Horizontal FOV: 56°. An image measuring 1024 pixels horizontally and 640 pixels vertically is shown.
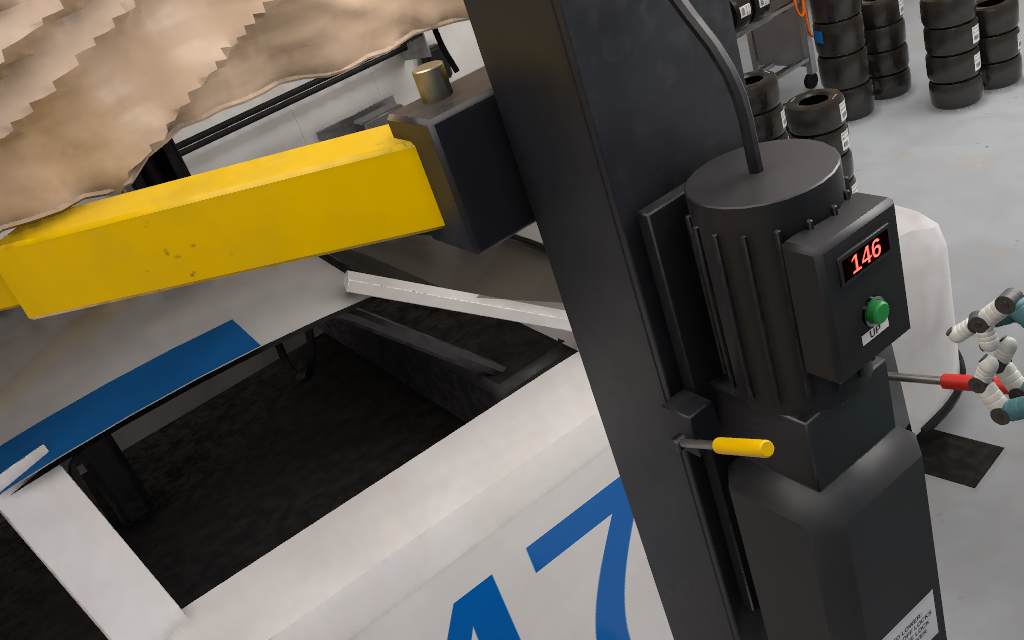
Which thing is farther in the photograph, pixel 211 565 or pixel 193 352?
pixel 211 565

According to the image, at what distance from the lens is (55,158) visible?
1365mm

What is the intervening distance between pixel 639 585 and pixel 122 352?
133.4cm

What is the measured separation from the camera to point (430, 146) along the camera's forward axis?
1.122 m

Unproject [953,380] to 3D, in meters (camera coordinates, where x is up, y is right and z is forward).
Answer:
(-0.068, 0.493, 1.072)

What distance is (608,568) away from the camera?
2290mm

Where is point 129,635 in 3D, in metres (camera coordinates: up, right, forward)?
(-0.606, -0.734, 1.842)

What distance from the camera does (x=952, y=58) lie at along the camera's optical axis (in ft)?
16.170

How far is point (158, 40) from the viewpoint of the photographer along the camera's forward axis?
1391mm

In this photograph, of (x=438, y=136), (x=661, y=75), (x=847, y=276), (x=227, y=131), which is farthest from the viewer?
(x=227, y=131)

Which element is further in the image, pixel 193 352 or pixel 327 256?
pixel 327 256

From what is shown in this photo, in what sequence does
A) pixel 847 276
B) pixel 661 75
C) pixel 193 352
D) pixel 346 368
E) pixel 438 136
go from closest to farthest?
pixel 847 276, pixel 661 75, pixel 438 136, pixel 193 352, pixel 346 368

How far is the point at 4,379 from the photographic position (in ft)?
7.091

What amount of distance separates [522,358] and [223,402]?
1302 millimetres

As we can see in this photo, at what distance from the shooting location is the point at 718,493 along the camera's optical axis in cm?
123.0

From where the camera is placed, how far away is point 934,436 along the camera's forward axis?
304.9 centimetres

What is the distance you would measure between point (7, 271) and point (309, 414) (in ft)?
5.416

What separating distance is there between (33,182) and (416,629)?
1168mm

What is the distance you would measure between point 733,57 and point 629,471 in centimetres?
59.1

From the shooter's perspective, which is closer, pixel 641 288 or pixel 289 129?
pixel 641 288

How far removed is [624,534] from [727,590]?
3.237ft

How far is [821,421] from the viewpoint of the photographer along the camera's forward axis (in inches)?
41.38

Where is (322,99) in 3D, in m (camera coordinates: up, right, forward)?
(1.180, -1.014, 5.131)
